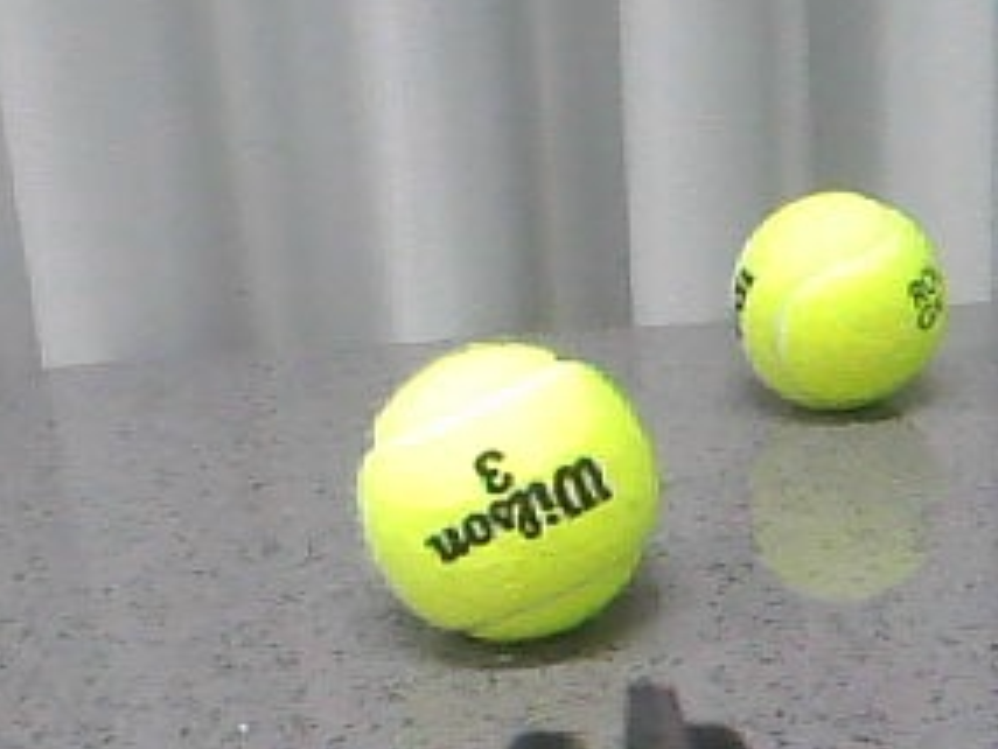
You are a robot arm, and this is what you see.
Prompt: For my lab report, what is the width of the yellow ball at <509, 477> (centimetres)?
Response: 6.5 cm.

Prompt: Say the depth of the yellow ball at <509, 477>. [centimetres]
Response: 36.8 cm.

